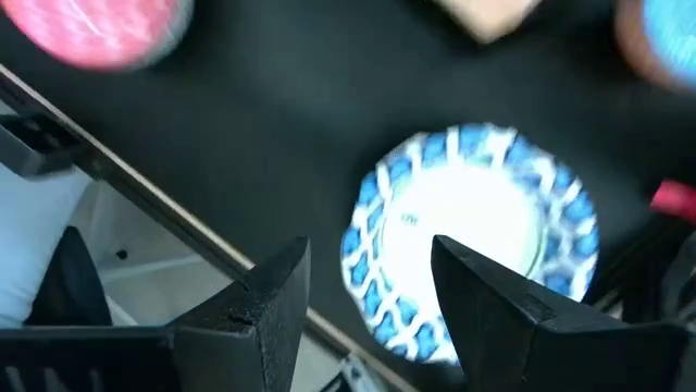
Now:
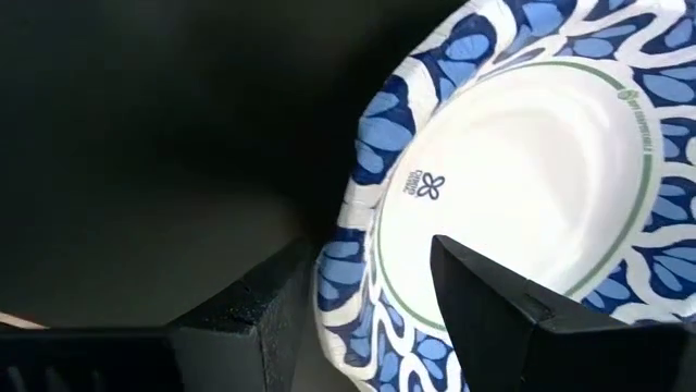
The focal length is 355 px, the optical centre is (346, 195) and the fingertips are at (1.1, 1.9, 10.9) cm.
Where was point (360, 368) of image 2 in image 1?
[356, 290]
